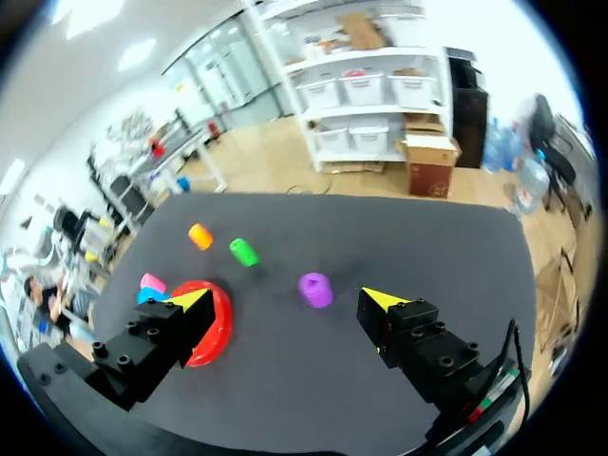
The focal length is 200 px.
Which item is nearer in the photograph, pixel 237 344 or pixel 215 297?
pixel 237 344

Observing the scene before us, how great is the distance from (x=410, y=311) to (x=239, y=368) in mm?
283

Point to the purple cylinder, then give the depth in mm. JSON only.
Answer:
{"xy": [315, 289], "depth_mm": 239}

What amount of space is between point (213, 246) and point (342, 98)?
1.501 m

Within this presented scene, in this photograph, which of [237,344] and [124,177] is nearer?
[237,344]

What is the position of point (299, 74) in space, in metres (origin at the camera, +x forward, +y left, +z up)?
(2.136, -0.088, 1.947)

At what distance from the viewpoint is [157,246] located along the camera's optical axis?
537mm

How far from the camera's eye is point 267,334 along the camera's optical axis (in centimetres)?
26.8

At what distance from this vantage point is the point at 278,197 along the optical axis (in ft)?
1.583

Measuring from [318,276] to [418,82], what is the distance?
4.313 ft

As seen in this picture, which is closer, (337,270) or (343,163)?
(337,270)

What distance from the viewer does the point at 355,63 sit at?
1.185 meters

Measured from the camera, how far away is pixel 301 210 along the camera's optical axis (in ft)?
1.396

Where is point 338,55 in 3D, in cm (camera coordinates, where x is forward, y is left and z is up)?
(91.7, -28.7, 104.7)

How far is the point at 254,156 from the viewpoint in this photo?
265.0 cm

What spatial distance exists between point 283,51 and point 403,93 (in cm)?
129.3

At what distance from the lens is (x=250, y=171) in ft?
7.779

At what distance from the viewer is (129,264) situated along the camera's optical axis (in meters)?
0.534
